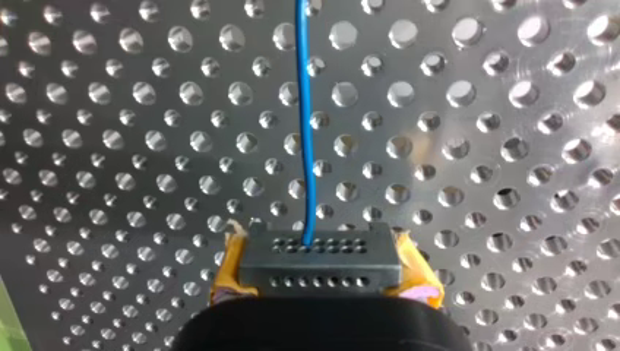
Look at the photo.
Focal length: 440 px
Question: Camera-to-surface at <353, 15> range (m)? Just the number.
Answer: 0.146

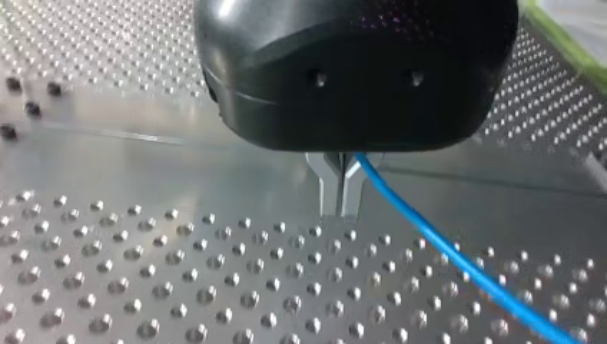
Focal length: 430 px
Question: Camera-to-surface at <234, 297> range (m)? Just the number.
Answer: 0.203

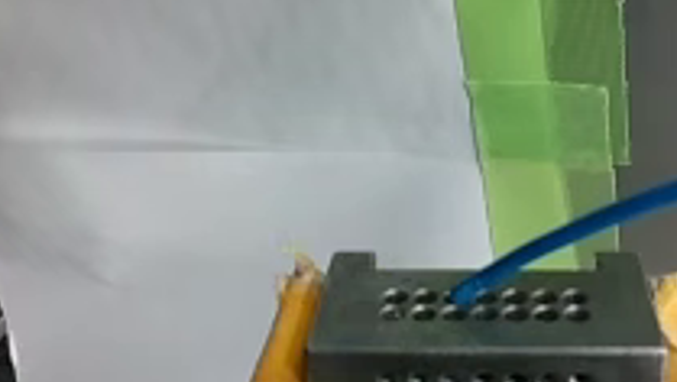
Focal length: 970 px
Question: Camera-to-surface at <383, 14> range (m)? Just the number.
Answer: 0.265

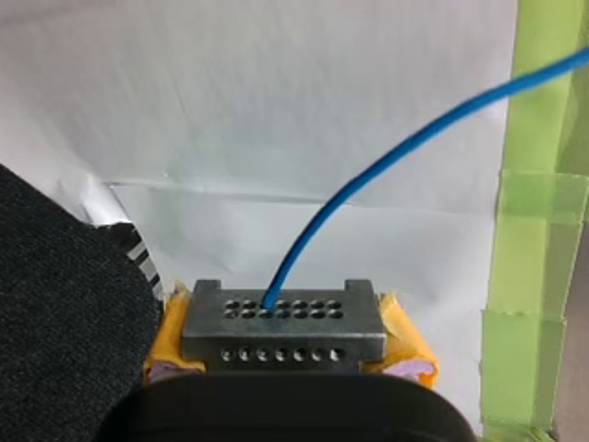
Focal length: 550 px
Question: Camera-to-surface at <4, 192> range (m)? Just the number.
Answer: 0.415

